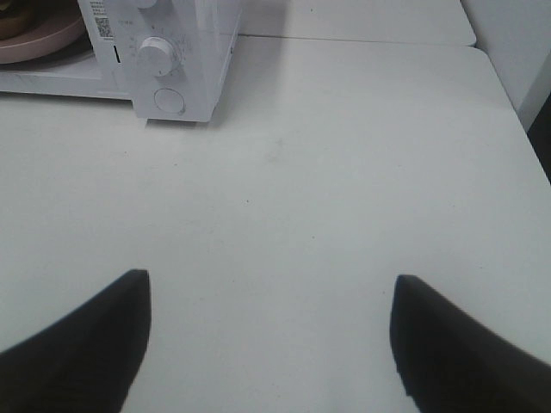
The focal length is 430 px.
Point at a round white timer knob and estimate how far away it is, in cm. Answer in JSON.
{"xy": [159, 59], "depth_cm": 44.9}
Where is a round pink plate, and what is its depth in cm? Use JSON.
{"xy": [58, 26], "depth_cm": 55.0}
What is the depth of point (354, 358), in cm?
34.8
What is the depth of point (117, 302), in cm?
9.4
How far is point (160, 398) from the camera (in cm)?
32.8
